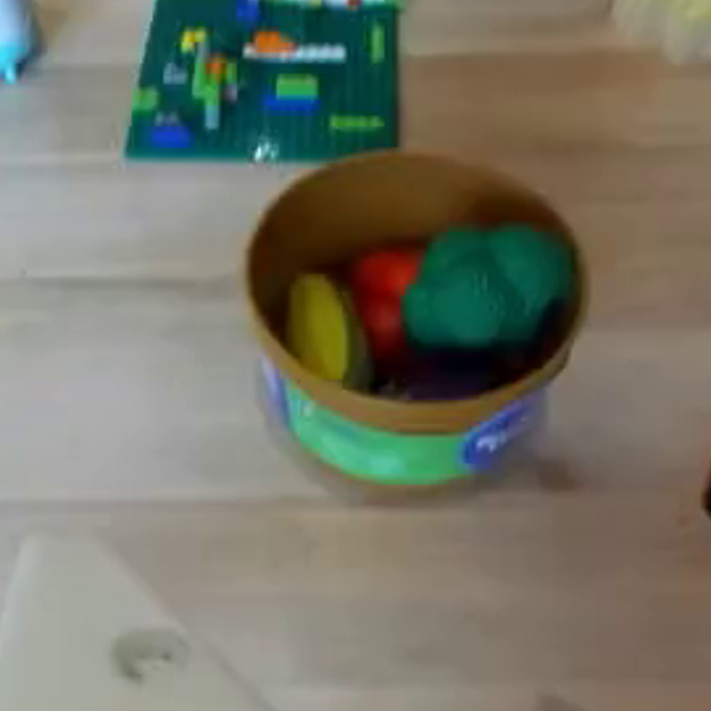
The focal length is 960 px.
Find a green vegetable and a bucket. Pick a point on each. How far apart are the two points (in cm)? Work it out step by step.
Green vegetable: at (496, 280), depth ~ 38.5 cm
Bucket: at (412, 333), depth ~ 41.0 cm
Offset across the image ~ 3.6 cm
Depth offset = 41.0 - 38.5 = 2.5 cm
Total distance = sqrt(offset across the image**2 + depth offset**2) = sqrt(3.6**2 + 2.5**2) = 4.4 cm
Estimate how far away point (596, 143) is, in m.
0.57
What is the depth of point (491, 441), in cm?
40.2
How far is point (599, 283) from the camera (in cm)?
51.5
